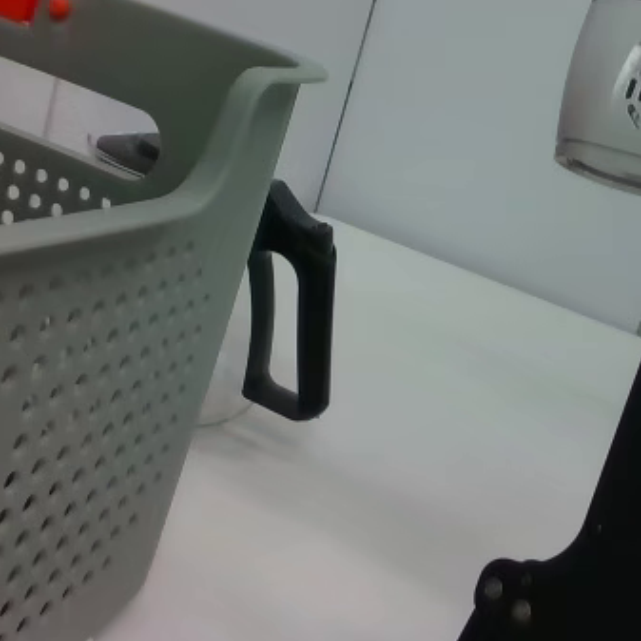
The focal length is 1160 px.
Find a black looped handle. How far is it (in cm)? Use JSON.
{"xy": [290, 233], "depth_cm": 50.7}
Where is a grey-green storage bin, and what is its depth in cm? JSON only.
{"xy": [37, 295], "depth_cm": 26.3}
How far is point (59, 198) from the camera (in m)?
0.43
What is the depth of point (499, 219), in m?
0.94
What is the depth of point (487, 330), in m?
0.80
